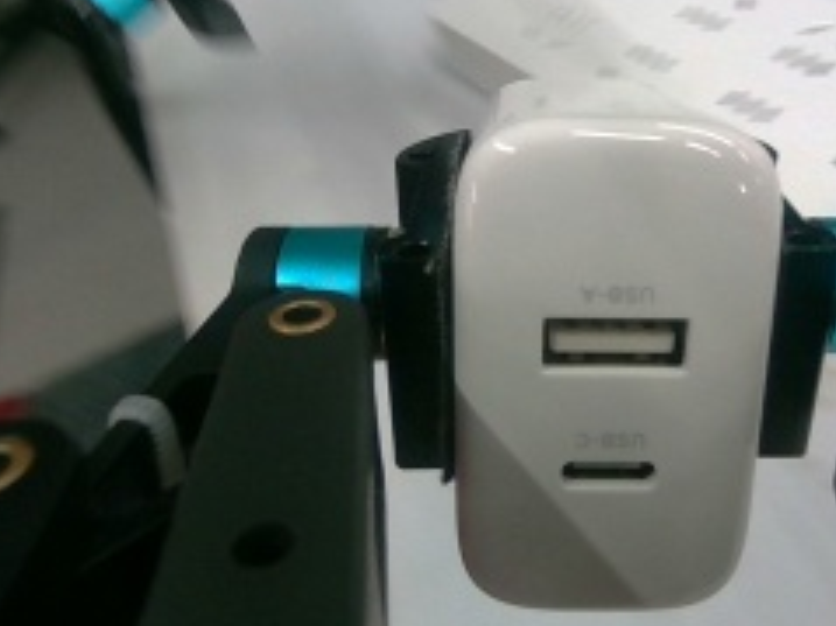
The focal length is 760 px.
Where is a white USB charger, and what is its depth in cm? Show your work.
Location: (617, 354)
Opposite edges: (456, 344), (767, 344)
Size in the image = 767 - 456 = 311 px
Actual size ≈ 3.4 cm
Distance = focal length * actual size / size in the image = 760 * 3.4 / 311 = 8.3 cm
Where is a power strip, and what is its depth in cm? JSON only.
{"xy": [774, 61], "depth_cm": 23.8}
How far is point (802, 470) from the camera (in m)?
0.186
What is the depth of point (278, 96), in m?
0.351
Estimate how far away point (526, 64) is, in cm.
27.1
